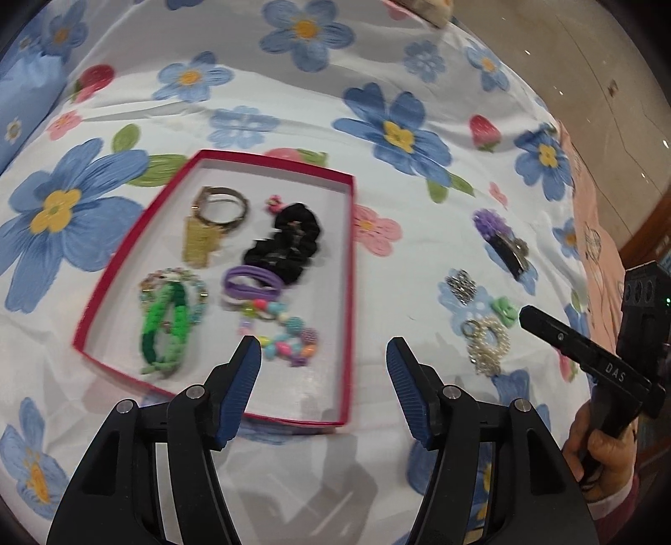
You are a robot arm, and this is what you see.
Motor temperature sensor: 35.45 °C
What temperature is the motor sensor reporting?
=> The motor temperature sensor reads 35.45 °C.
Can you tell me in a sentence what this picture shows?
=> Bracelets, hair accessories and other small items lie in a red-rimmed white tray and beside it on a floral sheet, with open black gripper jaws in front.
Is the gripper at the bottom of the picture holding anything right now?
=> No, nothing.
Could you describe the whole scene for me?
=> A white sheet printed with blue flowers and strawberries is spread out, and on it sits a white tray with a red rim holding colorful bracelets, a black scrunchie and a wristwatch. More small accessories, including a pearly beaded piece and a purple flowery one, lie on the sheet to the right. Black gripper jaws reach in from the bottom, and a hand at the right edge holds a black device marked DAS.
Compute the depth of point [385, 173] in camera coordinates. Tell me briefly.
=> It's roughly 370 mm from the lens.
